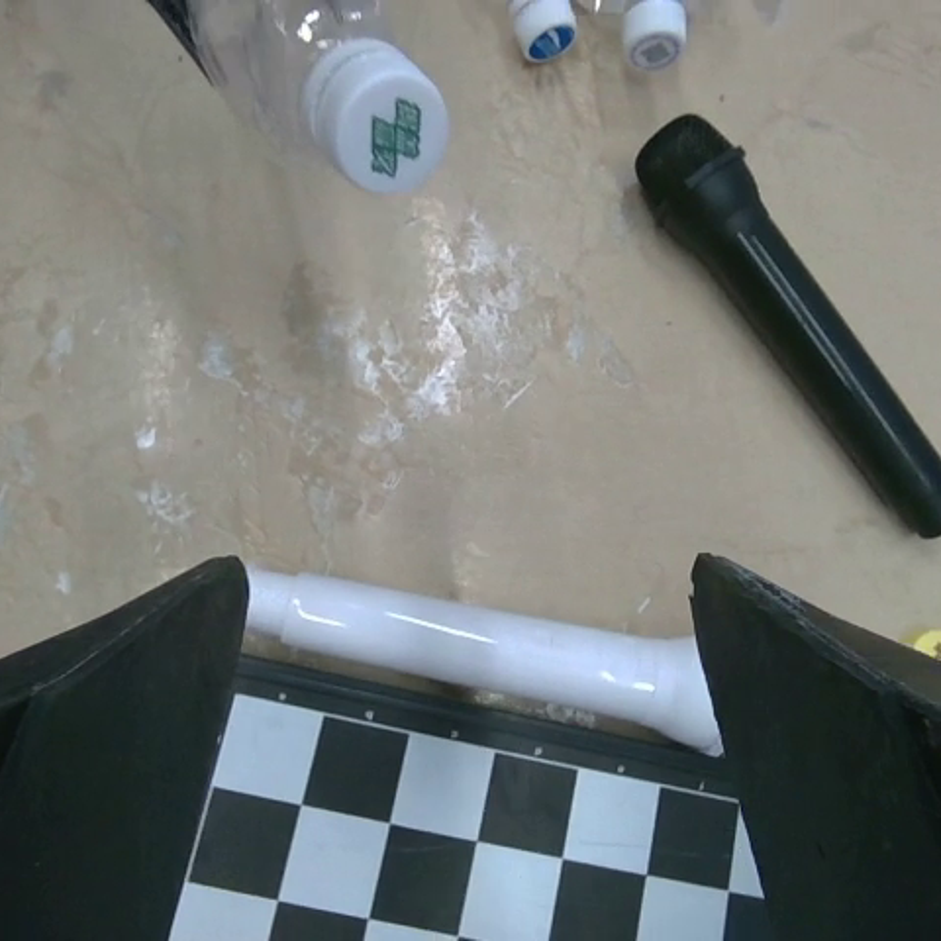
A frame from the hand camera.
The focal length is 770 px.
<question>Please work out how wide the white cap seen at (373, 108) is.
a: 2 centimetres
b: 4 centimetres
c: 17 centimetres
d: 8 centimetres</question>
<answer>b</answer>
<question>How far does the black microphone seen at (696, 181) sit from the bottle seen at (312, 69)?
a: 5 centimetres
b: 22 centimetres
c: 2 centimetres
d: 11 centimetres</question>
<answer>b</answer>
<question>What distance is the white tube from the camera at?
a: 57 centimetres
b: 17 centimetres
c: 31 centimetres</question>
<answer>c</answer>
